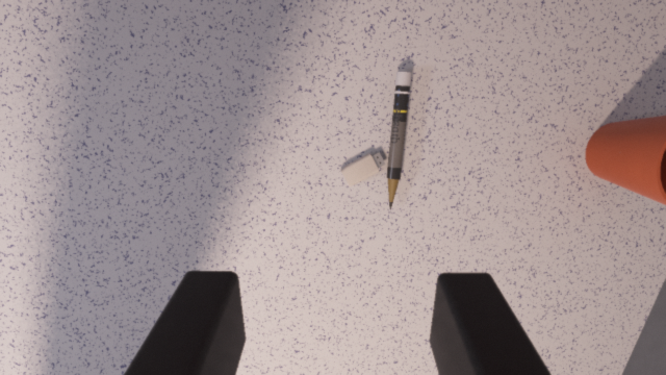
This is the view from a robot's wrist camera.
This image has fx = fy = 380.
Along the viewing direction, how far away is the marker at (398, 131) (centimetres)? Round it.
about 37 centimetres
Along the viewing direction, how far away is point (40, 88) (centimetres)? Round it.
about 35 centimetres
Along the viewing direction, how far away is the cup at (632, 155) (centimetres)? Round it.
about 34 centimetres
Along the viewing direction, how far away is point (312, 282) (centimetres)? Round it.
about 41 centimetres
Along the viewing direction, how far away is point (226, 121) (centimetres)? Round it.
about 37 centimetres
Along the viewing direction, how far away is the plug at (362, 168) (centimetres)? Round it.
about 38 centimetres
